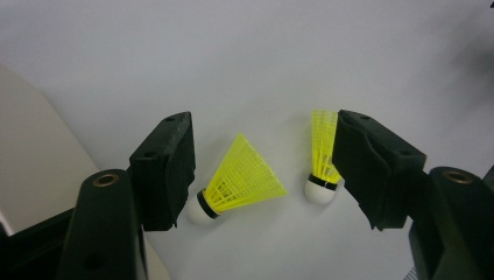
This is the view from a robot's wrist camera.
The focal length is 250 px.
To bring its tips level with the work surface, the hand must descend 0.14 m.
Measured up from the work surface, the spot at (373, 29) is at 0.00 m.
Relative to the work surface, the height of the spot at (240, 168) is 0.04 m.
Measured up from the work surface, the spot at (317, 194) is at 0.02 m.
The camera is 0.24 m above the work surface.
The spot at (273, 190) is 0.05 m above the work surface.
